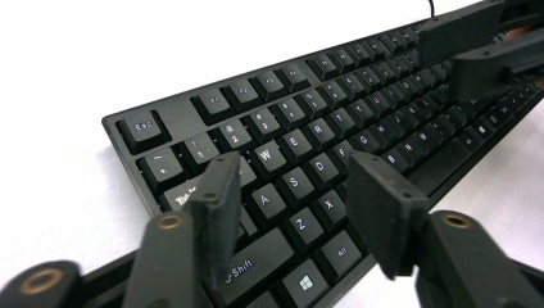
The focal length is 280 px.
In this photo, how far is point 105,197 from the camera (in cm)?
12.7

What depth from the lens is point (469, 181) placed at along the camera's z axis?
205 mm

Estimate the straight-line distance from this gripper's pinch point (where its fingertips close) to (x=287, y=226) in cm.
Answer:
3.3

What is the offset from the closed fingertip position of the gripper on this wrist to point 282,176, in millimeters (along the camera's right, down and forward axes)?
(-5, 5, 25)

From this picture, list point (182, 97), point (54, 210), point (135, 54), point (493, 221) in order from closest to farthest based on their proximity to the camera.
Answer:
point (54, 210) → point (182, 97) → point (135, 54) → point (493, 221)

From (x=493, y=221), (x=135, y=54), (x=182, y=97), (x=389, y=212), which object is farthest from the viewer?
(x=493, y=221)

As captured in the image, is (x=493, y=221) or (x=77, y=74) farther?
(x=493, y=221)

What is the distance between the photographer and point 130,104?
15.4cm

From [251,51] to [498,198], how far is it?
212 mm

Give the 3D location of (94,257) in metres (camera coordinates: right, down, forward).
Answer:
(-0.074, 0.043, 0.115)

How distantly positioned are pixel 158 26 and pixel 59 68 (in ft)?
0.219

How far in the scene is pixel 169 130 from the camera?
0.440 feet

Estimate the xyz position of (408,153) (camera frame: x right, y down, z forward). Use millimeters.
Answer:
(86, 0, 173)

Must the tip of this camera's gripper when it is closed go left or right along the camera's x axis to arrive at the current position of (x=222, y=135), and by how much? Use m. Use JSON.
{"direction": "left", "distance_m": 0.034}

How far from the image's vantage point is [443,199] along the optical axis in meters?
0.189

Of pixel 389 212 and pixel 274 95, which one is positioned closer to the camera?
pixel 389 212

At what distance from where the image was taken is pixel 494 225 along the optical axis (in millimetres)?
191

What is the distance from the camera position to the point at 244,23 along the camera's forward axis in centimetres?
21.5

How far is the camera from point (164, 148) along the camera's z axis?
0.128 m

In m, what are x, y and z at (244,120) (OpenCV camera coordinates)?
(-0.014, -0.018, 0.150)

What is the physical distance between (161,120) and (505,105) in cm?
27.8

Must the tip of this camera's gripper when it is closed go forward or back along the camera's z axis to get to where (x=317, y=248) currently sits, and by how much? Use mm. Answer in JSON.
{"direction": "forward", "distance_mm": 19}

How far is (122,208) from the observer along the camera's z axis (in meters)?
0.127

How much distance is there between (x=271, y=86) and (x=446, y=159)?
126mm

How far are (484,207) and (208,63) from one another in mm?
218
